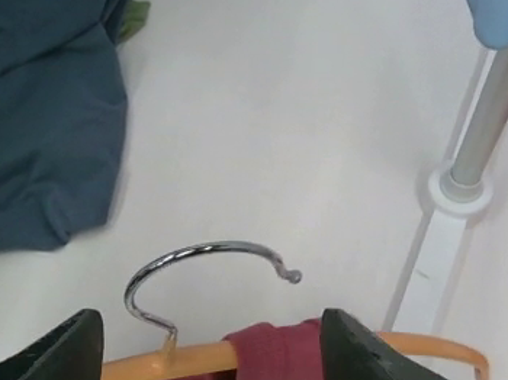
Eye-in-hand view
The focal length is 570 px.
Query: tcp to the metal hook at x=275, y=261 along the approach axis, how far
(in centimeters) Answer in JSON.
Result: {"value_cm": 22.4}
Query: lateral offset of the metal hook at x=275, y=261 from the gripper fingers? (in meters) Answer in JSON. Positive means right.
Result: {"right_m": 0.048}
